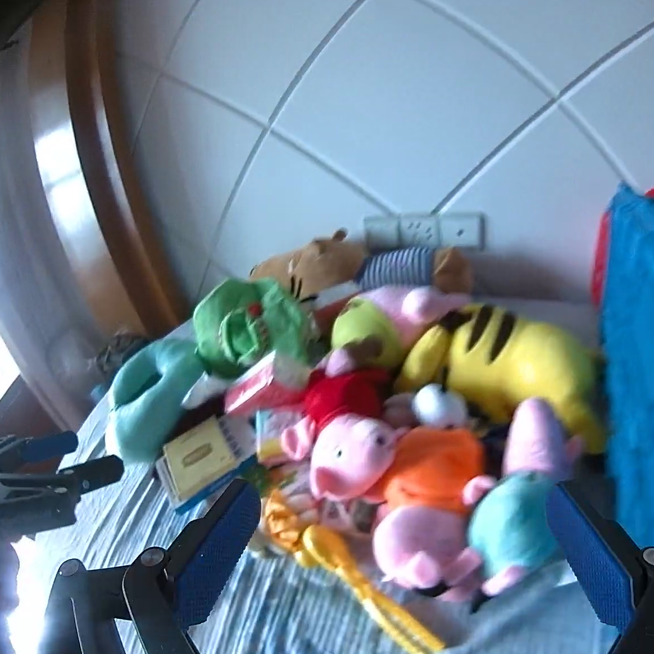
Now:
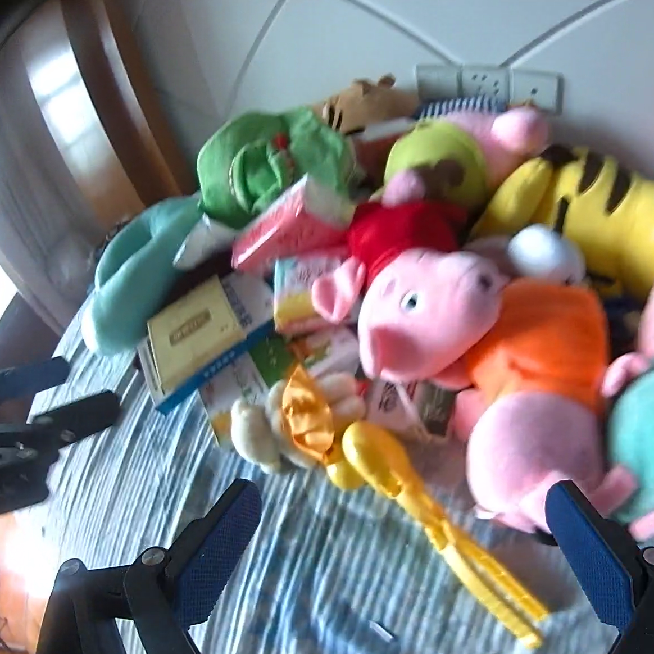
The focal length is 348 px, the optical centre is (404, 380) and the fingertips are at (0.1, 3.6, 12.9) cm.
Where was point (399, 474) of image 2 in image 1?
[338, 556]
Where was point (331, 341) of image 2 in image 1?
[297, 470]
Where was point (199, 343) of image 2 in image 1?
[205, 467]
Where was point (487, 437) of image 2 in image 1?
[384, 534]
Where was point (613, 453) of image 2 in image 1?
[469, 539]
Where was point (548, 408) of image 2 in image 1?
[421, 515]
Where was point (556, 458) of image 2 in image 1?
[423, 544]
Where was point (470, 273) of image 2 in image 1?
[371, 435]
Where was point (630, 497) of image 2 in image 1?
[478, 567]
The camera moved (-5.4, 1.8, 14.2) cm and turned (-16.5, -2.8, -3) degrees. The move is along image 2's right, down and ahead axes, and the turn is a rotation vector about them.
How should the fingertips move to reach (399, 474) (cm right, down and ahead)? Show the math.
In image 1: (338, 556)
Lens distortion: too large to triangulate
Estimated depth ≈ 21.3 cm
Right of the camera = (x − centre x) × depth ÷ focal length = (399 − 404) × 21.3 ÷ 348 = -0.3 cm
Down from the camera = (y − centre y) × depth ÷ focal length = (474 − 380) × 21.3 ÷ 348 = 5.8 cm
From the fingertips = (right, down, depth) − fingertips = (-0.3, 5.8, 21.3) − (0.1, 3.6, 12.9) = (-0.4, 2.2, 8.4) cm
Between the fingers? no
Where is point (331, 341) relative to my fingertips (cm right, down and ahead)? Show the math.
In image 1: (297, 470)
Lens distortion: too large to triangulate
Estimated depth ≈ 31.2 cm
Right of the camera = (x − centre x) × depth ÷ focal length = (331 − 404) × 31.2 ÷ 348 = -6.5 cm
Down from the camera = (y − centre y) × depth ÷ focal length = (341 − 380) × 31.2 ÷ 348 = -3.5 cm
From the fingertips = (right, down, depth) − fingertips = (-6.5, -3.5, 31.2) − (0.1, 3.6, 12.9) = (-6.6, -7.1, 18.3) cm
Between the fingers? no
